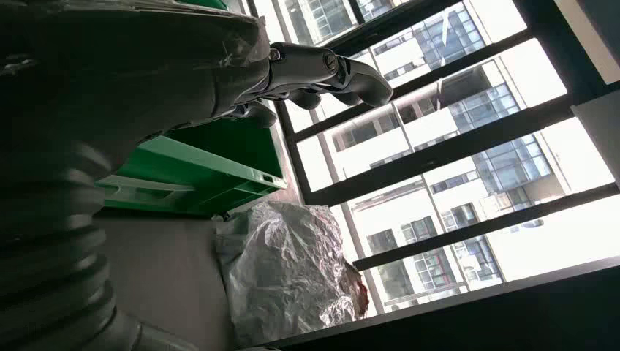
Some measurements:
<question>From where this photo was taken, how far away is point (x=186, y=332)?</question>
<answer>289 mm</answer>
